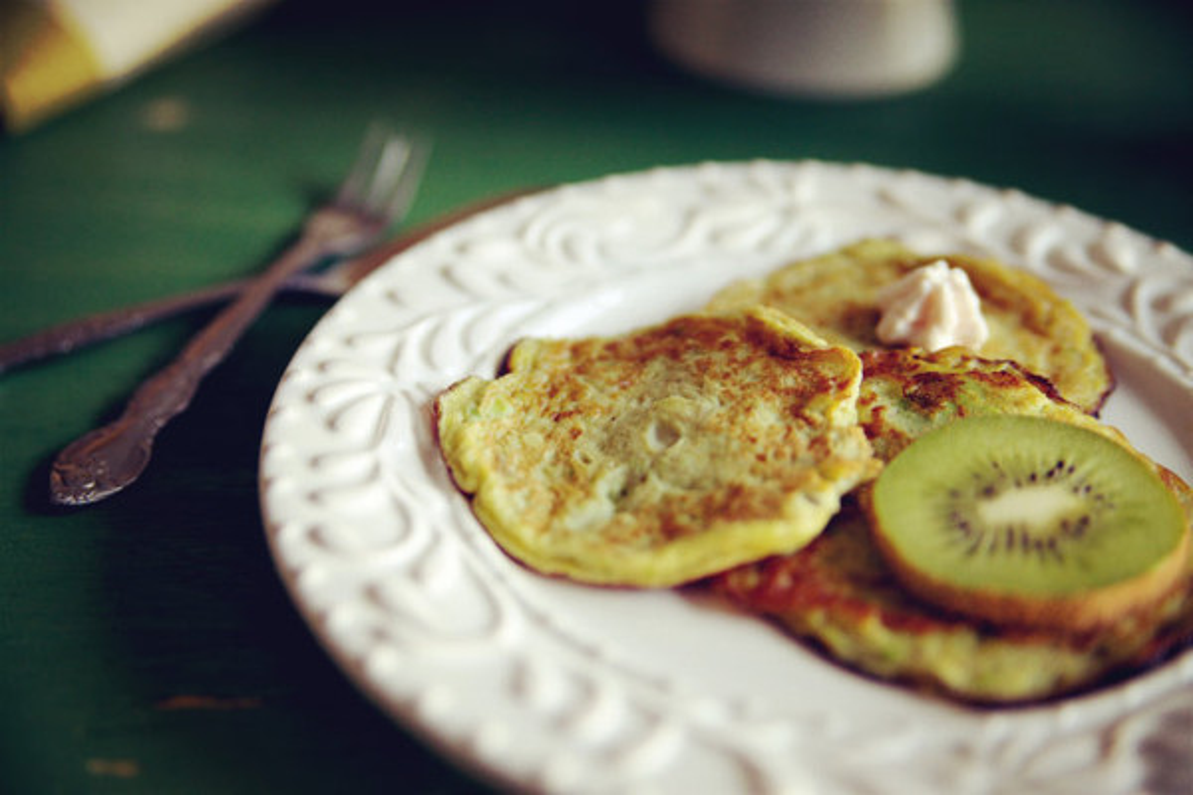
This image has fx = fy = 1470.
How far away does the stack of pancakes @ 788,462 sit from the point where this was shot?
0.265 metres
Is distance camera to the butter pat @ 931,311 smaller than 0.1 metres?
no
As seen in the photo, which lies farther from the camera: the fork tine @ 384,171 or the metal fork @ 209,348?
the fork tine
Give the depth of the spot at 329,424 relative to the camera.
0.276 metres
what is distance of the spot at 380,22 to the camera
0.532 metres
